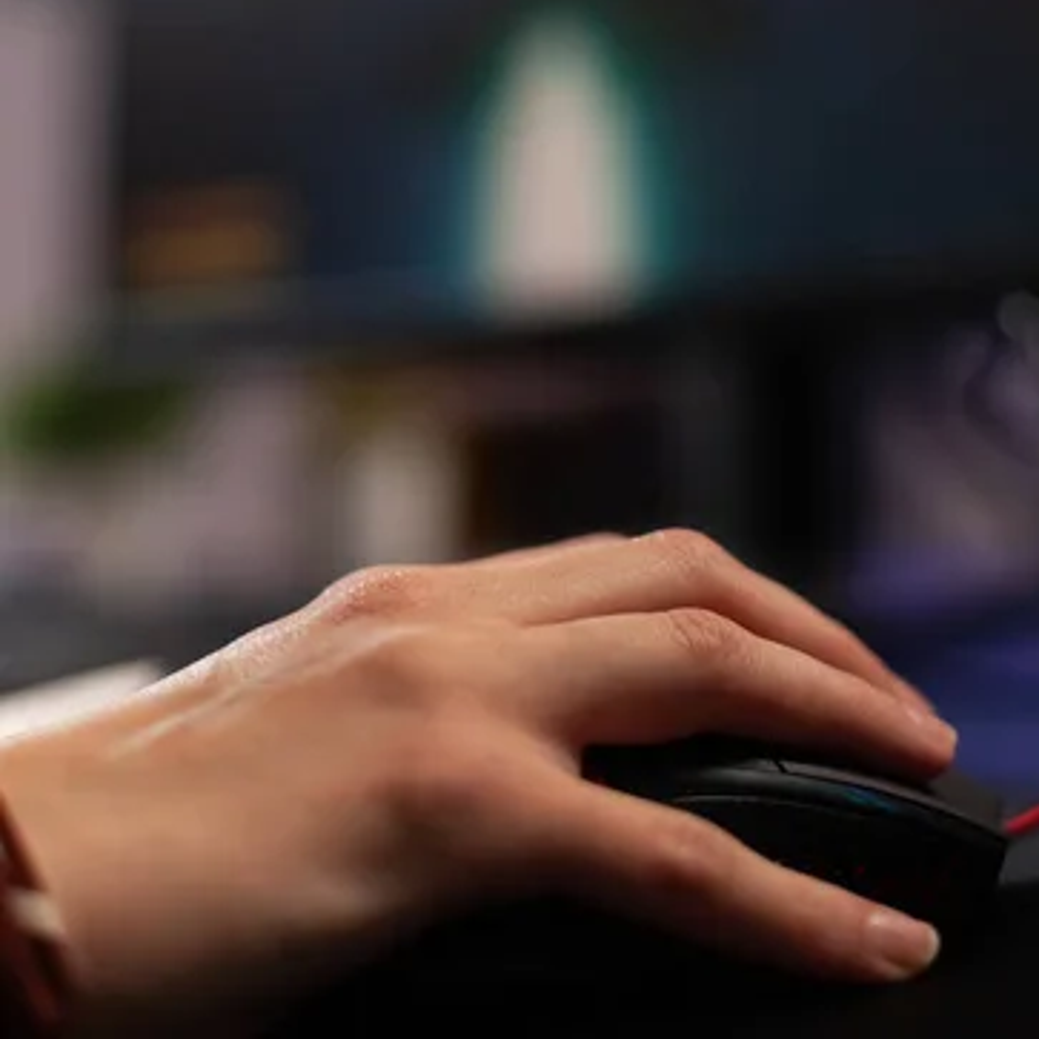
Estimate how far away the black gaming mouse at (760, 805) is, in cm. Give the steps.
Endpoints: (416, 949), (998, 883)
Real size ≈ 9.1 cm
Size in pixels = √((998 - 416)² + (949 - 883)²) = 586 px
Focal length ≈ 4040 px
Depth = focal length · real size / size in pixels = 4040 · 9.1 / 586 = 62.7 cm
